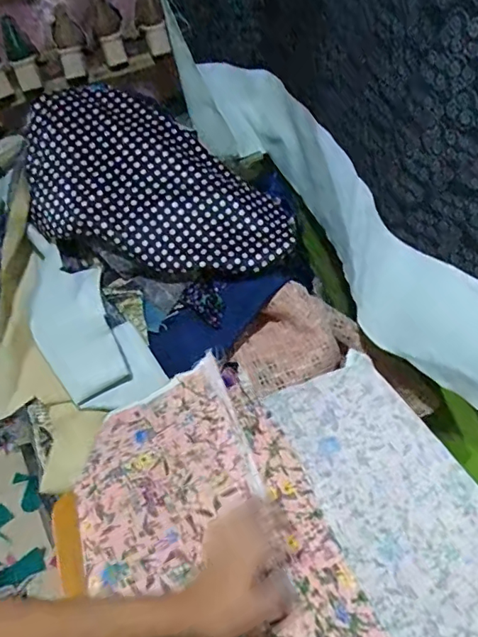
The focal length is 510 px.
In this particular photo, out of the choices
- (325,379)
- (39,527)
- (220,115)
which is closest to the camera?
(325,379)

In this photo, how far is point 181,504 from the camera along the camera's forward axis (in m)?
0.613

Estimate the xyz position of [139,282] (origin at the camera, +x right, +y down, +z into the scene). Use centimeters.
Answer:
(-18.6, -6.7, 95.6)

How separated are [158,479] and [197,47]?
93.4 cm

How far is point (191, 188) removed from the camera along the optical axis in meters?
0.923

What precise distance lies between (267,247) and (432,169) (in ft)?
1.179

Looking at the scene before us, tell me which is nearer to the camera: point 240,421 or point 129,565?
point 129,565

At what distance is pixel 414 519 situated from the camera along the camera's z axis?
58.4 centimetres

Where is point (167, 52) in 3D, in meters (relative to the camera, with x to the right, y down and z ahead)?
(-0.176, -0.659, 1.267)

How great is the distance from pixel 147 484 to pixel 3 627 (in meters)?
0.238

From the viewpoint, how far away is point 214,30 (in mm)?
1126

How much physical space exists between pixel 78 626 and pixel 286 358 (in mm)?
581

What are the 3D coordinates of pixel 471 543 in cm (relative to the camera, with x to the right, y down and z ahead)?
(25.7, 24.8, 56.6)

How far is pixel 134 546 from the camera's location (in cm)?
57.2

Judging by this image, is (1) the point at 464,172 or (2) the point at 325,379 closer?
(1) the point at 464,172

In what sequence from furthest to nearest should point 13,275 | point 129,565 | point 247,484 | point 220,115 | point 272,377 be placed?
1. point 220,115
2. point 13,275
3. point 272,377
4. point 247,484
5. point 129,565

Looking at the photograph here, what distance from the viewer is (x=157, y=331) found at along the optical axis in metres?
0.925

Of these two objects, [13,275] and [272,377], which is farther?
[13,275]

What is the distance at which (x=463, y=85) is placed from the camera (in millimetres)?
523

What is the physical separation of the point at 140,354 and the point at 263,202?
0.363 metres

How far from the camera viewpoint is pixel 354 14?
68.1 centimetres

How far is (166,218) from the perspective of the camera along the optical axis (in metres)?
0.915

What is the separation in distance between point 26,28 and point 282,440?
49.76 inches
